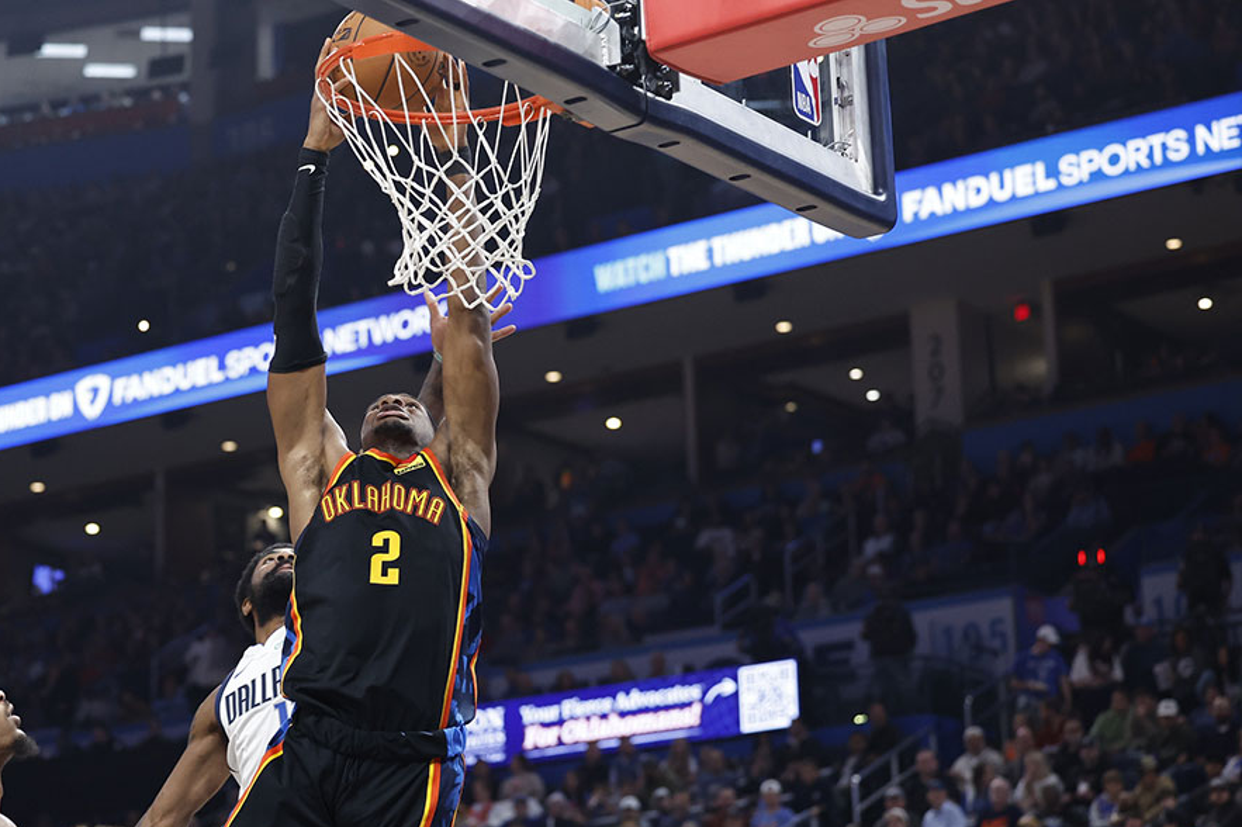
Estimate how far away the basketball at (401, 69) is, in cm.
499.6
